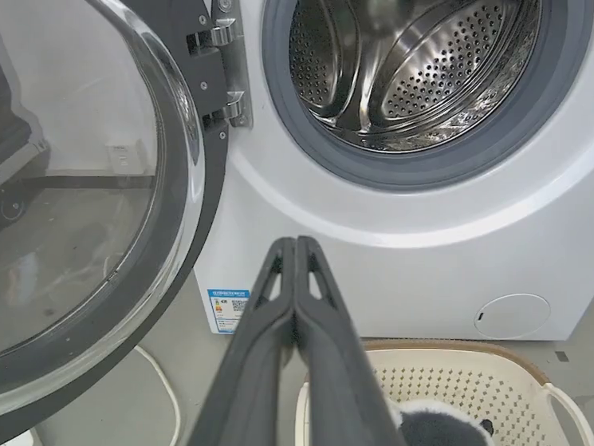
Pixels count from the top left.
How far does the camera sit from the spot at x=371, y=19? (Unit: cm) 72.0 cm
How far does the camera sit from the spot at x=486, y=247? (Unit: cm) 52.1 cm
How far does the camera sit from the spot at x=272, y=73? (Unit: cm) 43.1 cm
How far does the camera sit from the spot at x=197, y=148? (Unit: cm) 28.3 cm
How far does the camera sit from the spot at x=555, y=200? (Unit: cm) 46.9 cm
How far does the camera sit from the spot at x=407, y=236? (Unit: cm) 53.5 cm
